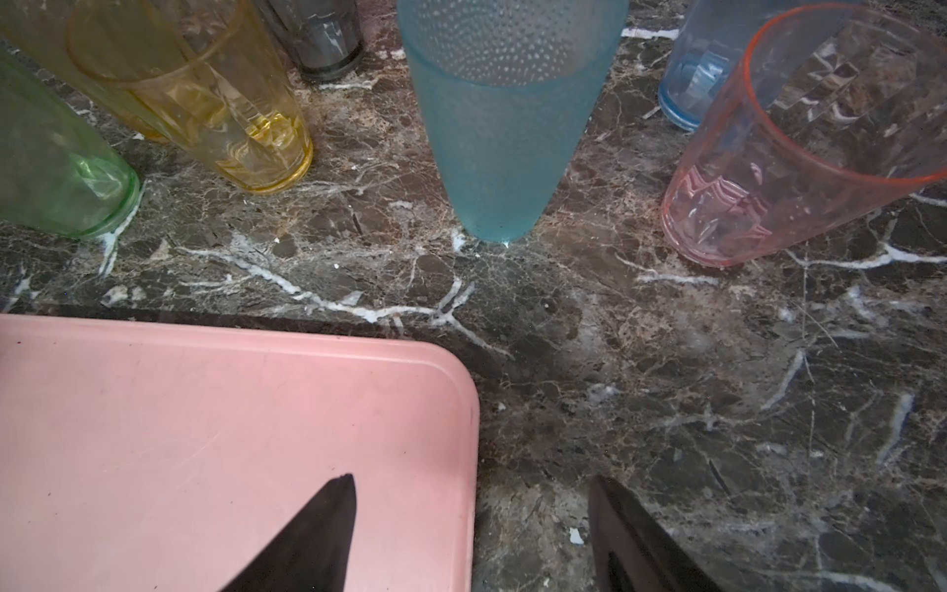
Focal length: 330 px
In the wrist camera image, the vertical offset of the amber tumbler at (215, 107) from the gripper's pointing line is 9.6 cm up.
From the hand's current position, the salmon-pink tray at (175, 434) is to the left.
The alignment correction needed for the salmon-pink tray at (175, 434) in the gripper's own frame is 16.3 cm left and 5.7 cm down.
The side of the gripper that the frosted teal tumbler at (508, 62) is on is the right.
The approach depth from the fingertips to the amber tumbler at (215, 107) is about 12.9 cm.
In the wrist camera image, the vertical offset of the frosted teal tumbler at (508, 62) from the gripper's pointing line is 10.4 cm up.
